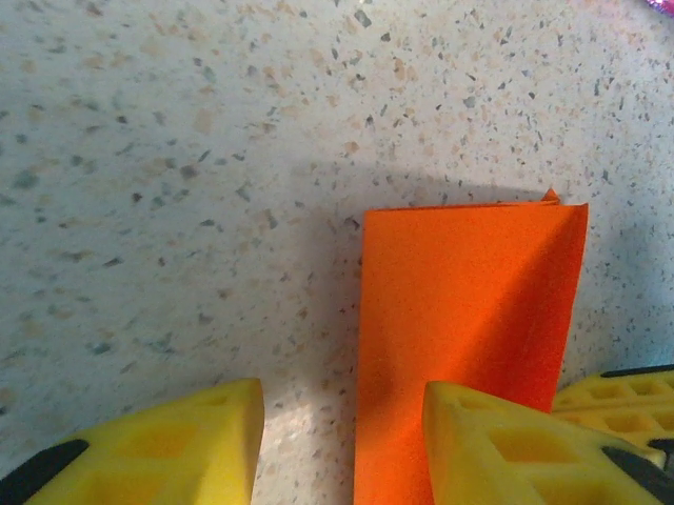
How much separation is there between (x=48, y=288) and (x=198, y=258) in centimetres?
2.9

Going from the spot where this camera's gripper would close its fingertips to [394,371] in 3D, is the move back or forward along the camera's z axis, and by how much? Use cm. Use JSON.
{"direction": "forward", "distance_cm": 2.1}

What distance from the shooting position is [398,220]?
0.11m

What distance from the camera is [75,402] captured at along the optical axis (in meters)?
0.08

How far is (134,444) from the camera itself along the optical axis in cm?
6.7

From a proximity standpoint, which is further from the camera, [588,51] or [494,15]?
[588,51]

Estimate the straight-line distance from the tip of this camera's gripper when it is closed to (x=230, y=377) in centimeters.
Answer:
2.7

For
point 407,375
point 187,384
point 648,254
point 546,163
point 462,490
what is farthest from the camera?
point 648,254

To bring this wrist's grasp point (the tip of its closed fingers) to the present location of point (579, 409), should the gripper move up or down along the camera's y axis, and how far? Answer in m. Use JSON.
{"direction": "down", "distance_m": 0.019}

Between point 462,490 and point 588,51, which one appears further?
point 588,51

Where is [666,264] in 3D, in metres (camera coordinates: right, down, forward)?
(0.146, 0.006, 0.180)

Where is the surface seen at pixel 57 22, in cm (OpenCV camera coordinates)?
(-5.2, -4.3, 7.6)

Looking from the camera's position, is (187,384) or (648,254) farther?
(648,254)

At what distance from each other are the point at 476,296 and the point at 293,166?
0.224ft

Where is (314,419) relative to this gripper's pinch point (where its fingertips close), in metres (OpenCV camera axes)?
(-0.007, 0.010, 0.015)

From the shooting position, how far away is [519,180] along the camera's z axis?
134 millimetres

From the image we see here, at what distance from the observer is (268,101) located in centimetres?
9.5

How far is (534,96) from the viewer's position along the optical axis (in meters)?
0.13

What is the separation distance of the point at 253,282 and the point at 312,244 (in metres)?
0.02

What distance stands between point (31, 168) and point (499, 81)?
0.408ft

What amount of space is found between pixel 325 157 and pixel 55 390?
3.04 inches

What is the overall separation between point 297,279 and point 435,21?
0.08 meters

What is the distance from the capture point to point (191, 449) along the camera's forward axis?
0.06m

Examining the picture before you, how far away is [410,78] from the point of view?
0.365ft

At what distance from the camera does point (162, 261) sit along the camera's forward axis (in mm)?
88

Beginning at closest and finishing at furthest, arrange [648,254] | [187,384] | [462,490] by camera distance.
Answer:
[462,490]
[187,384]
[648,254]

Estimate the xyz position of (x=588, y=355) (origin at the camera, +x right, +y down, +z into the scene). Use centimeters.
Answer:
(9.9, 4.1, 16.0)
